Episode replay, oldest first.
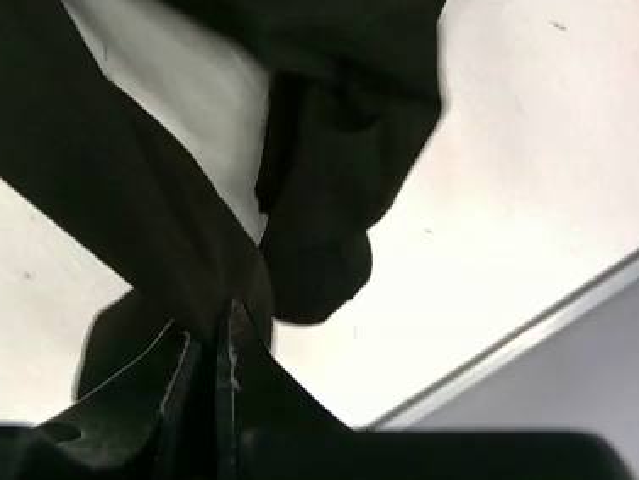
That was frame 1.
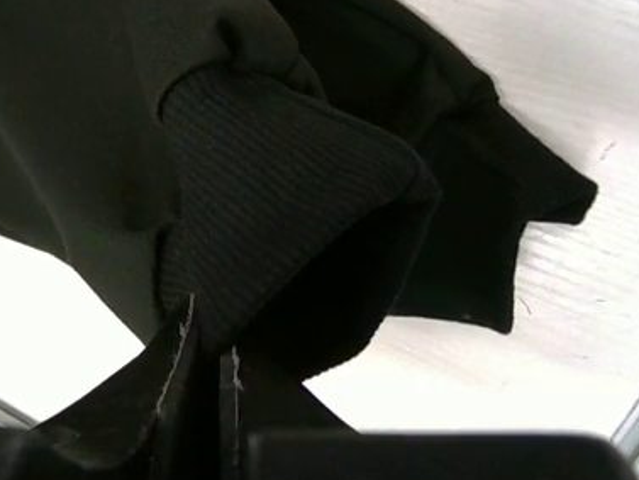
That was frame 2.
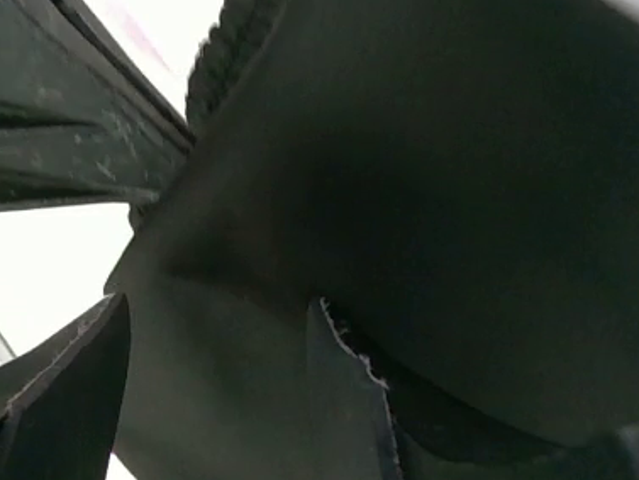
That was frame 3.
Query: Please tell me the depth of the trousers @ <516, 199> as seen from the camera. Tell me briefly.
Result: 13.8 cm from the camera.
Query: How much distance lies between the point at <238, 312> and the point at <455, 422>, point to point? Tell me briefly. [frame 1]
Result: Somewhere around 28.4 cm.
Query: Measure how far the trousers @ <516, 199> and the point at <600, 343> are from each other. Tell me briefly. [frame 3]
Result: It comes to 3.4 cm.
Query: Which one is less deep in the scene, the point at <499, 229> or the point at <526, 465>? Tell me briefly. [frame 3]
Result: The point at <526, 465> is closest.
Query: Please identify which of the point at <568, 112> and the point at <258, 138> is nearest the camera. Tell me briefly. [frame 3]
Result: The point at <568, 112>, by the look of it.
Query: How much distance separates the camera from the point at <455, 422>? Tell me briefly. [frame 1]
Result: 38.9 cm from the camera.
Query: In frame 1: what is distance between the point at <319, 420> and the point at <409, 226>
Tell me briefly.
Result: My estimate is 26.4 cm.
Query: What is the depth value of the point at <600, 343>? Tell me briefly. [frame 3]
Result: That's 14.0 cm.
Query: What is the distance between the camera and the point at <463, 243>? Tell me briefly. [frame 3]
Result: Close to 14.4 cm.
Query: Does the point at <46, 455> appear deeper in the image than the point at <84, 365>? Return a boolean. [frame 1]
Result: False
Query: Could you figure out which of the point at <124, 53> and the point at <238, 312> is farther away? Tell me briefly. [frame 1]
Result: It's the point at <124, 53>.
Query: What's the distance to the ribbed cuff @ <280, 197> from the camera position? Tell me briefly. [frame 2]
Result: About 14.8 cm from the camera.
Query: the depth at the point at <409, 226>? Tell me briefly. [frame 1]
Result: Its depth is about 34.2 cm.
